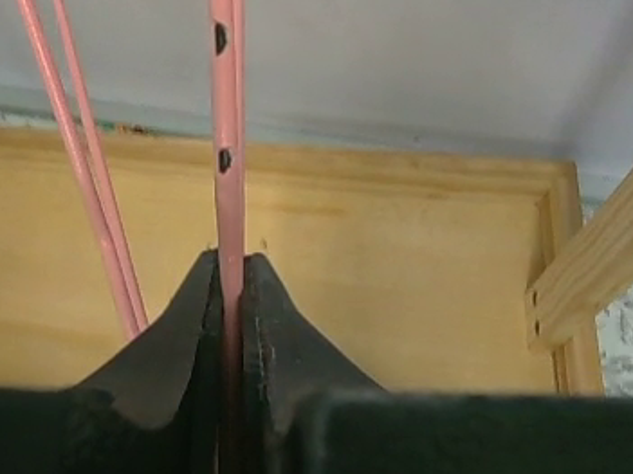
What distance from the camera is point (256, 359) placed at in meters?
0.09

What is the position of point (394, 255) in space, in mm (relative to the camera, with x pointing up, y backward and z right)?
(-14, -588, 61)

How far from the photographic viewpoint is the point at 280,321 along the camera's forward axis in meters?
0.10

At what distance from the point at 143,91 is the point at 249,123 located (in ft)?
0.34

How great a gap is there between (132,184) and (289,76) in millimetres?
166

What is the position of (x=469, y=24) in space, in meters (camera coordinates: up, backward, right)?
(0.149, -0.495, 0.106)

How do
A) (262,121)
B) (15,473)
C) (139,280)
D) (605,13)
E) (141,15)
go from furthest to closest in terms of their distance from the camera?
(262,121) → (139,280) → (141,15) → (605,13) → (15,473)

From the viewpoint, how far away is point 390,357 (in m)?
0.55

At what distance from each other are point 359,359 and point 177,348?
47.1 cm

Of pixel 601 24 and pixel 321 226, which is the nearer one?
pixel 601 24

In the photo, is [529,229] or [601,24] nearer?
[601,24]

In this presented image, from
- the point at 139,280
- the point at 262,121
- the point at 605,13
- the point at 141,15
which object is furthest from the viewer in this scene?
the point at 262,121

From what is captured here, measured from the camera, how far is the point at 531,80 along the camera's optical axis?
21.44 inches

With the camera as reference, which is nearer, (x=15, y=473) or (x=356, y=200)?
(x=15, y=473)

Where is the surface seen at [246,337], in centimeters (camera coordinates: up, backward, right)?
(-1.4, -9.8, -1.0)

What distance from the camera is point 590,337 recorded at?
20.25 inches

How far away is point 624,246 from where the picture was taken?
0.40 m

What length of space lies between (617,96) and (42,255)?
0.47m

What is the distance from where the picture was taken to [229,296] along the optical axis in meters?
0.11

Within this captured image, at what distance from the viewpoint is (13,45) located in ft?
1.96

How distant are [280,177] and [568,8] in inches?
10.10

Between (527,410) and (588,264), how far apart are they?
0.44 metres

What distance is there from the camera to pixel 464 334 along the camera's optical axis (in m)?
0.56
